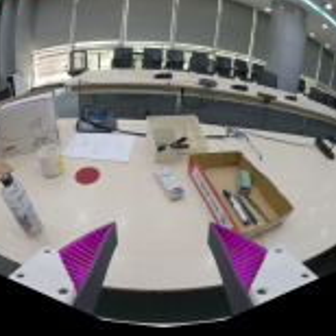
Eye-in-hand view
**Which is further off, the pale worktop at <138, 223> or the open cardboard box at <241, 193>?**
the open cardboard box

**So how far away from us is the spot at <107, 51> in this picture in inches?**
165.4 inches

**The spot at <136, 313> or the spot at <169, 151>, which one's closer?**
the spot at <169, 151>

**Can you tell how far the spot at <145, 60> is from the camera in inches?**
169.8 inches

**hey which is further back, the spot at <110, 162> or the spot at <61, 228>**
the spot at <110, 162>

